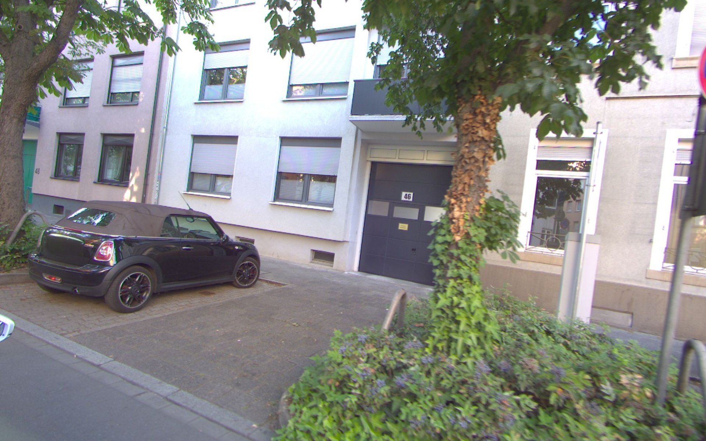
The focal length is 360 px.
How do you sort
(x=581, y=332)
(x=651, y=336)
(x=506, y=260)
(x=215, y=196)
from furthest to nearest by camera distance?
1. (x=215, y=196)
2. (x=651, y=336)
3. (x=581, y=332)
4. (x=506, y=260)

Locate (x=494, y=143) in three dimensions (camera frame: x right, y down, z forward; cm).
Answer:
(111, -66, 288)

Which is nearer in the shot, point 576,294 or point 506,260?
point 506,260

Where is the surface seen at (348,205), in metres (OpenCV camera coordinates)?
(-0.18, -0.64, 9.75)

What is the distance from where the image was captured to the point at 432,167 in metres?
9.52

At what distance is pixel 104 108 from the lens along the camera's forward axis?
14472mm

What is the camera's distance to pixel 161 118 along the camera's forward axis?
1298cm

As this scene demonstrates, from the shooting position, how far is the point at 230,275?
6659 millimetres

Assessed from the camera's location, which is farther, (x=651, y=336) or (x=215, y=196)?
(x=215, y=196)

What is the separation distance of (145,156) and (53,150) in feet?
20.2

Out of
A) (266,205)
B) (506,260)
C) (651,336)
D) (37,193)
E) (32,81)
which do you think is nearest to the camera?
(506,260)

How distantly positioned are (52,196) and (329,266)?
45.6 ft

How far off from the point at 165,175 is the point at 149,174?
2.80 ft

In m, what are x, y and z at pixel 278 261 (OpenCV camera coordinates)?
(-2.21, 0.86, 10.56)

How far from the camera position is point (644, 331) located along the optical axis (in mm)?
6975

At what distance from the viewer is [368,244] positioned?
10.2m

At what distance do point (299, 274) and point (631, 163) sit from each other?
7.42 m

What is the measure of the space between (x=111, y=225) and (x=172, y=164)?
8.67 meters

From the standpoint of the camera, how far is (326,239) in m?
10.1

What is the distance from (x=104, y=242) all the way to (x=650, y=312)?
30.4 feet

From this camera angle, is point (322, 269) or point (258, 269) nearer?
point (258, 269)

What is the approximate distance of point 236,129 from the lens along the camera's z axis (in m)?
11.5

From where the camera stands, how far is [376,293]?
7.82 metres
